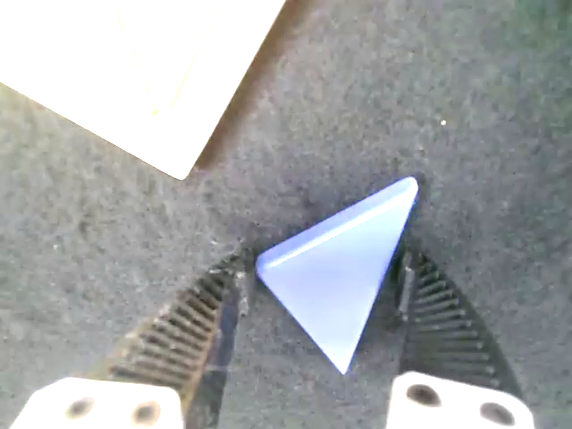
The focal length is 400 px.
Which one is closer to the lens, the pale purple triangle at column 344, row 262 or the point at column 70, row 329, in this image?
The pale purple triangle at column 344, row 262 is closer to the camera.
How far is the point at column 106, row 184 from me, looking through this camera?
Maybe 4.2 in.
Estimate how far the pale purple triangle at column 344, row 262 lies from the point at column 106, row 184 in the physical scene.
Close to 2.6 in.
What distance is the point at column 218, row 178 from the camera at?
Its depth is about 4.1 in.
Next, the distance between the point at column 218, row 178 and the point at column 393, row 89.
roughly 1.9 in
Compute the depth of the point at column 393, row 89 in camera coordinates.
About 3.6 in.
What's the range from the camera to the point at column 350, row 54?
Its depth is about 3.5 in.
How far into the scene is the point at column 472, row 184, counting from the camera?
Looks like 3.9 in.
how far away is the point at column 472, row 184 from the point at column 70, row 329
Close to 5.1 in.
